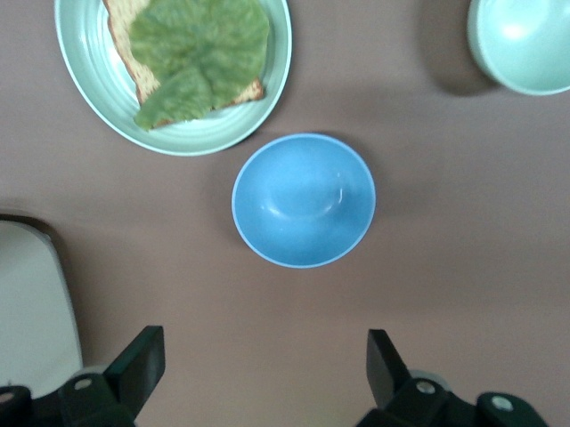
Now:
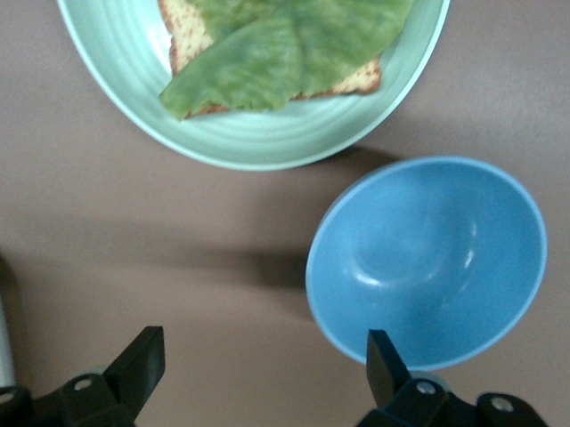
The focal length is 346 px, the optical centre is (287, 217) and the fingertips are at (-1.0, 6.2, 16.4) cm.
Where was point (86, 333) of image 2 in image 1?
[114, 274]
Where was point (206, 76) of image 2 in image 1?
[157, 105]
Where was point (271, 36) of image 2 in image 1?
[188, 80]
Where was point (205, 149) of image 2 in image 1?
[168, 146]
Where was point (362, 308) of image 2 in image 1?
[274, 232]
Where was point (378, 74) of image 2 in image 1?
[259, 88]
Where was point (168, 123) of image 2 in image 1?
[142, 133]
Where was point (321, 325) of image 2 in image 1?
[251, 246]
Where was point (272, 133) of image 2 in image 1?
[207, 131]
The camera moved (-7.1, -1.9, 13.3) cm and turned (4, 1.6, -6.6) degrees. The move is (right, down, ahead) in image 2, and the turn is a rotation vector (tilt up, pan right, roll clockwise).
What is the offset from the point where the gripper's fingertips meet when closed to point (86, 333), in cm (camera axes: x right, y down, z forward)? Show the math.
Same point in image 1: (114, 274)
Lens distortion: small
Corrected for the turn = (114, 274) rotated by (-4, -1.6, 6.6) degrees = (93, 279)
Disparity in y = 279 - 333 = -54 px
Pixels from centre = 279 - 217 = 62 px
Depth = (focal length * move down - pixels from centre * move ahead) / disparity = (346 * (-1.9) - 62 * 13.3) / (-54) = (-657.4 - 824.6) / (-54) = -1482 / (-54) = 27.4 cm
Right of the camera: about -16.1 cm
Down from the camera: about 9.3 cm
Offset = (right, down, depth) - fingertips = (-16.1, 9.3, 27.4) - (-1.0, 6.2, 16.4) = (-15.1, 3.1, 11.0) cm
Would closing now pinch that exact spot? no
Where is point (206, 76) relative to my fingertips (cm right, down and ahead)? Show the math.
Same point in image 1: (157, 105)
Lens distortion: small
Corrected for the turn = (157, 105) rotated by (-4, -1.6, 6.6) degrees = (161, 116)
Disparity in x = 161 - 206 = -45 px
Pixels from centre = 161 - 287 = -126 px
Depth = (focal length * move right - pixels from centre * move ahead) / disparity = (346 * (-7.1) - (-126) * 13.3) / (-45) = (-2456.6 - (-1675.8)) / (-45) = -780.8 / (-45) = 17.4 cm
Right of the camera = (x - centre x) * depth / focal length = (206 - 287) * 17.4 / 346 = -4.1 cm
Down from the camera = (y - centre y) * depth / focal length = (76 - 217) * 17.4 / 346 = -7.1 cm
Offset = (right, down, depth) - fingertips = (-4.1, -7.1, 17.4) - (-1.0, 6.2, 16.4) = (-3.1, -13.3, 1.0) cm
Would closing now pinch that exact spot? no
